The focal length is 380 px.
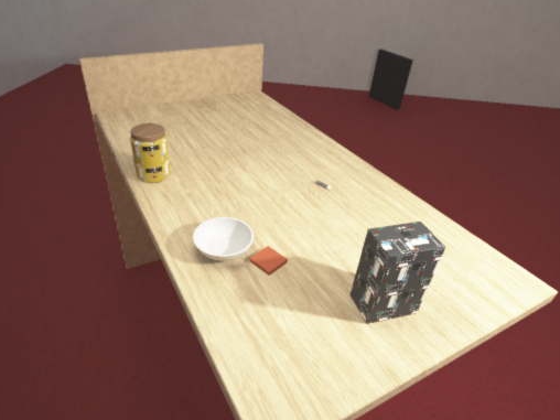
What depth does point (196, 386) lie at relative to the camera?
4.213ft

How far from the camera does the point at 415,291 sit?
0.63 metres

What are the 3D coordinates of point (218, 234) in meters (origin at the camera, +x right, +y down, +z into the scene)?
(-0.127, 0.050, 0.787)

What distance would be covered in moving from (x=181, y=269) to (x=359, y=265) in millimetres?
325

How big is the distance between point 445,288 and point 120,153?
86.9cm

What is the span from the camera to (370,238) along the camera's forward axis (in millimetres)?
597

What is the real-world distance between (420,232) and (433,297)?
0.559 ft

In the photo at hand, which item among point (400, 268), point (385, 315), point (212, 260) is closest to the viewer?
point (400, 268)

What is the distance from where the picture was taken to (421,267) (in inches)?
23.39

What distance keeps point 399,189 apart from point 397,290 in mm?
444

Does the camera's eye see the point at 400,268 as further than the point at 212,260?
No

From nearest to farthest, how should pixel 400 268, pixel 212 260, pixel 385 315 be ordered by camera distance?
pixel 400 268, pixel 385 315, pixel 212 260

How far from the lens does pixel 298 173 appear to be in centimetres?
102.5

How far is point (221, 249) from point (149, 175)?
0.997 feet

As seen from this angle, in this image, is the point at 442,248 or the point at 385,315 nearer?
the point at 442,248

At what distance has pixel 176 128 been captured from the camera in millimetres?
1199

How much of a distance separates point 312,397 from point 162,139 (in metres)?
0.64

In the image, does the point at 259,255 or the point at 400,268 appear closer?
the point at 400,268

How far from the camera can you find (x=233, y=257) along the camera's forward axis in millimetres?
708

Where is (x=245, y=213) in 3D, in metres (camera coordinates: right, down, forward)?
(-0.080, 0.007, 0.866)

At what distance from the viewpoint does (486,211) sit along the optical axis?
228.3 centimetres

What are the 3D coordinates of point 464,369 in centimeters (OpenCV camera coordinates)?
(66.7, 58.0, 143.0)

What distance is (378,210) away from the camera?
91.6 centimetres
